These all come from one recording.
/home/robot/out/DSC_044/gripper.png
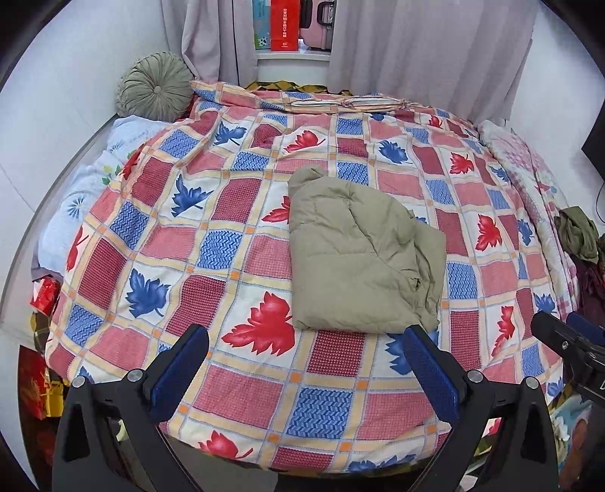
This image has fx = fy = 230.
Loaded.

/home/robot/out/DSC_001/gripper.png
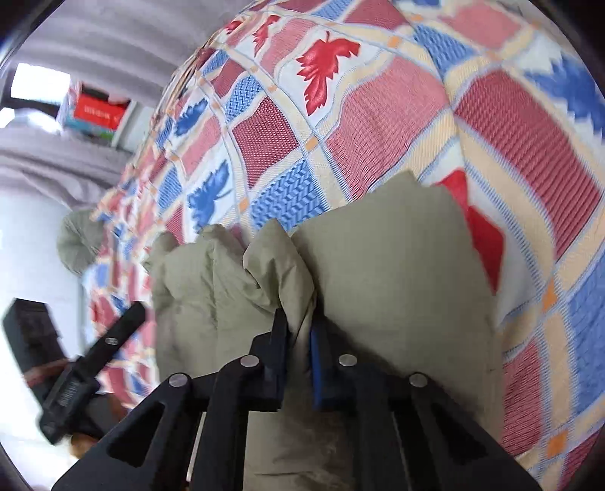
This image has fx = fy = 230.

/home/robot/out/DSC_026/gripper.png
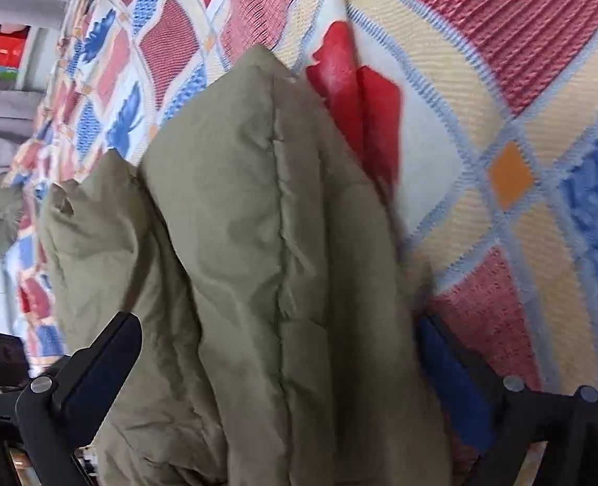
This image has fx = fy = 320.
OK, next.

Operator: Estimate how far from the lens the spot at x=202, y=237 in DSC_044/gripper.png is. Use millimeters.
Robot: approx. 515 millimeters
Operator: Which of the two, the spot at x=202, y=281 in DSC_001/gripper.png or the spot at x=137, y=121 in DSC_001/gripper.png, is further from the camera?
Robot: the spot at x=137, y=121 in DSC_001/gripper.png
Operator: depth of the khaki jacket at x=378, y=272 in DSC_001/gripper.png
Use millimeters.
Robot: approx. 118 millimeters
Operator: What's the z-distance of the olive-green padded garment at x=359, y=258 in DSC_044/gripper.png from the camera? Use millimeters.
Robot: approx. 396 millimeters
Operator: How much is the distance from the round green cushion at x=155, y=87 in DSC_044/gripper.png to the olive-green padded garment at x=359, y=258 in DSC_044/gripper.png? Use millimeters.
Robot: approx. 1017 millimeters
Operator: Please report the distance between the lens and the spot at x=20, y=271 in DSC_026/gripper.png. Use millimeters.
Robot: approx. 740 millimeters
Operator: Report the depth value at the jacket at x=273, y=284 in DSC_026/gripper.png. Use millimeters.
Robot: approx. 85 millimeters
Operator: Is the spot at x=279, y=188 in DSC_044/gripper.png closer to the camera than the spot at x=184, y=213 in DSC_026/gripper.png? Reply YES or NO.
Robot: NO
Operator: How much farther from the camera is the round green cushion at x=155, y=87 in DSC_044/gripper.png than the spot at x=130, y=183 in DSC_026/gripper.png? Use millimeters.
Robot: 477 millimeters
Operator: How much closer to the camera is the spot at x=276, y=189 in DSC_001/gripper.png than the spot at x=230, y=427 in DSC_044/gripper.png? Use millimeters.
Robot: 42 millimeters
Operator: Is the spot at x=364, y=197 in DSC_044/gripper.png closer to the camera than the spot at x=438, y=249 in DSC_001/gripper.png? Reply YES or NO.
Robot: NO
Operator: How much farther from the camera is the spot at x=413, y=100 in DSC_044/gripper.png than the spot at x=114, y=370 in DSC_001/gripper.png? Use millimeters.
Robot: 289 millimeters
